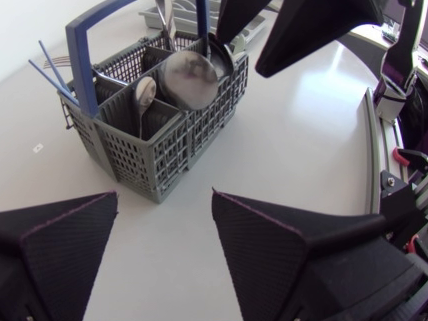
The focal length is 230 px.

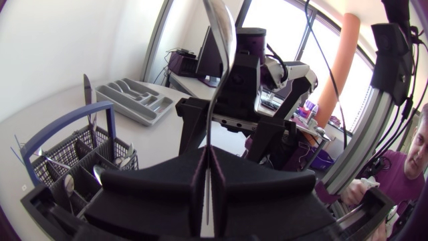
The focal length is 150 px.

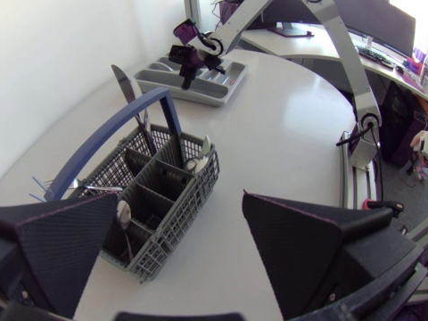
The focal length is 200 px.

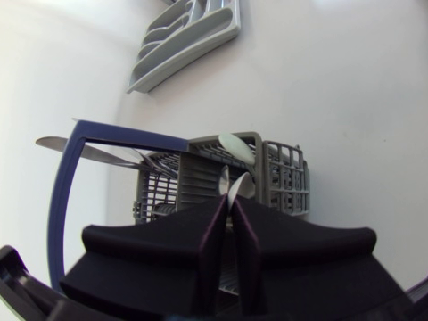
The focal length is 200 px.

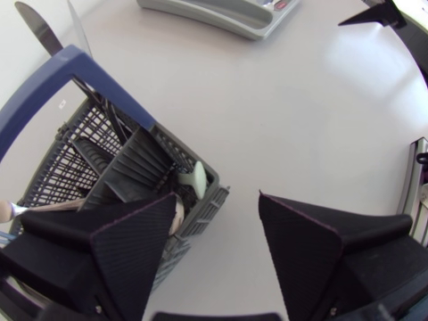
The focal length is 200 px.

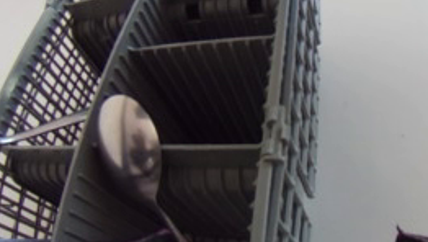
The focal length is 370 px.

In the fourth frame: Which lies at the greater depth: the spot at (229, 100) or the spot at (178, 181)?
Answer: the spot at (229, 100)
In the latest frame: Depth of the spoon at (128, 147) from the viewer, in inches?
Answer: around 5.1 in
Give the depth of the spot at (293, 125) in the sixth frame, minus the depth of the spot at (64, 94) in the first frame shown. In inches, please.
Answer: -2.6 in
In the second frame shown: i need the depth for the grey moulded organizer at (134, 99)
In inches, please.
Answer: around 26.1 in
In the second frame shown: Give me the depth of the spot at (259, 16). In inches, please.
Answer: around 77.9 in
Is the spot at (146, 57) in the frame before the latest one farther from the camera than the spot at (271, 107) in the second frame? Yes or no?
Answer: no
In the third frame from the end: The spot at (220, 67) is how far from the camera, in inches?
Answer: around 13.2 in
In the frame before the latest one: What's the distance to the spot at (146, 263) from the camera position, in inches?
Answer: around 2.9 in
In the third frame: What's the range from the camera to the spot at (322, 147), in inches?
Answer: around 18.3 in
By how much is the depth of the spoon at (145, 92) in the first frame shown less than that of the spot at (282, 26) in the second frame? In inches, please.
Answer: 68.8 in
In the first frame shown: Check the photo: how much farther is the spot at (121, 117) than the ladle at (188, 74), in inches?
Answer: around 1.9 in
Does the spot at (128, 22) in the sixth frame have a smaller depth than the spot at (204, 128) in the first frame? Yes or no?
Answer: yes
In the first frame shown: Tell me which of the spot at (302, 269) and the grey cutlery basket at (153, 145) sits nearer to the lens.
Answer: the spot at (302, 269)
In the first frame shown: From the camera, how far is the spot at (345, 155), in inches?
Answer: around 13.9 in
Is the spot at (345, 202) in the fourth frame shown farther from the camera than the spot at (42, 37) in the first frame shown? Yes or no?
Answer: no
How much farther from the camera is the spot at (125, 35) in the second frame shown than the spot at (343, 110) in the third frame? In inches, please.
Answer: 12.5 in
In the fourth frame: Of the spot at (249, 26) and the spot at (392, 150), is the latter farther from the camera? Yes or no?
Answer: no
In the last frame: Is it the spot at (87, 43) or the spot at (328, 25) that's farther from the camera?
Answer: the spot at (328, 25)
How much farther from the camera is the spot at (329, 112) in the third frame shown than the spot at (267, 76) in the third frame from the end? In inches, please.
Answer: 11.6 in
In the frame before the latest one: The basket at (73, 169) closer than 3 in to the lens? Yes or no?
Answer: no
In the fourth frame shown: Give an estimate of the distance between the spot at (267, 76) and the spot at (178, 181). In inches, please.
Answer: around 7.9 in
